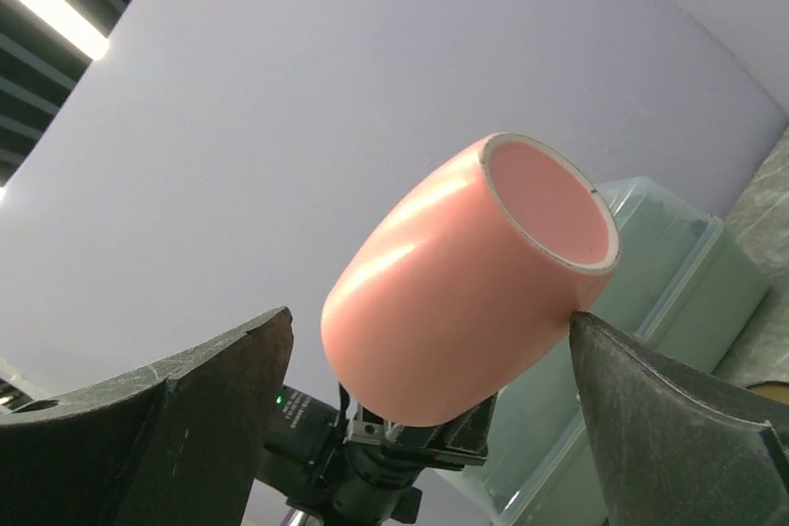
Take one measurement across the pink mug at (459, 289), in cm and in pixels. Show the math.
True span: about 11.7 cm
Endpoints: (351, 393), (581, 174)
Span in the image = sqrt((581 - 351)^2 + (393 - 174)^2) = 318 px
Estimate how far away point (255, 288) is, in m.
0.687
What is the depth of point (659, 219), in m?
0.525
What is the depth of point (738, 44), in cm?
70.6
